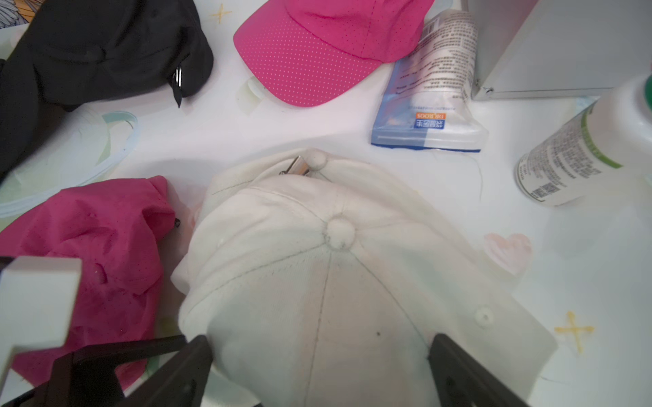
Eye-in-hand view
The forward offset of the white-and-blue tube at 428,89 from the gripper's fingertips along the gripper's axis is 16.2 centimeters.
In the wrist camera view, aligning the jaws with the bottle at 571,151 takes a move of 16.1 centimeters right and 5.5 centimeters up.
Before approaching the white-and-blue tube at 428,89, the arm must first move 9.4 centimeters right and 8.9 centimeters up.
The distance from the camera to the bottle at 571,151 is 14.7 centimeters.
